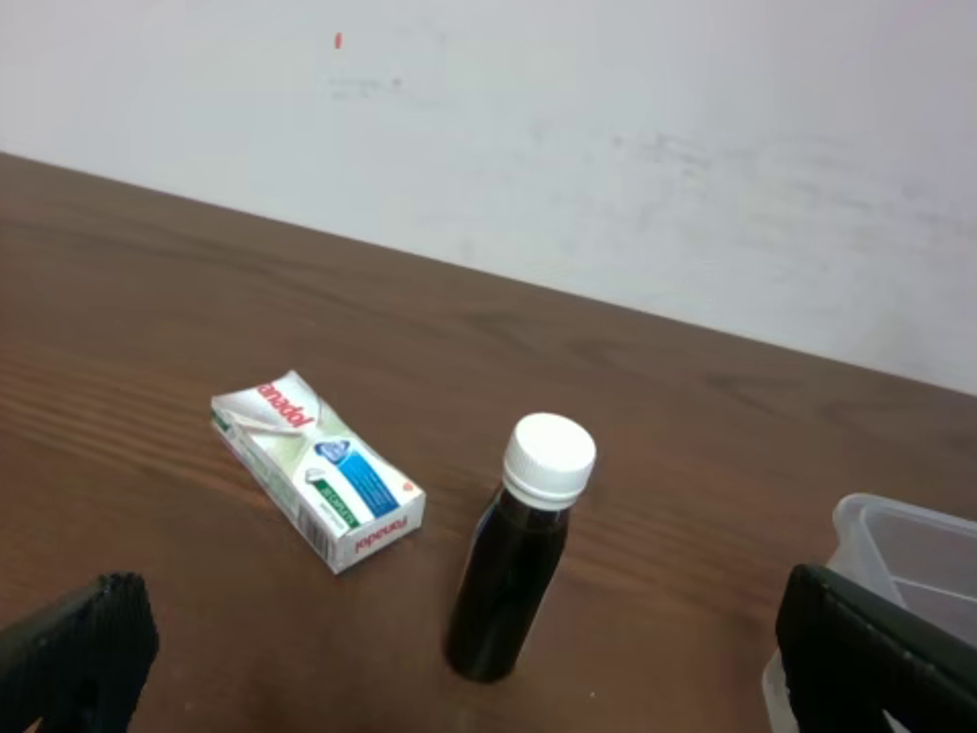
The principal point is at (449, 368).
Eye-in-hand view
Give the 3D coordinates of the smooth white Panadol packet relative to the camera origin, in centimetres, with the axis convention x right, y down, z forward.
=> (-4.5, 5.8, 29.5)
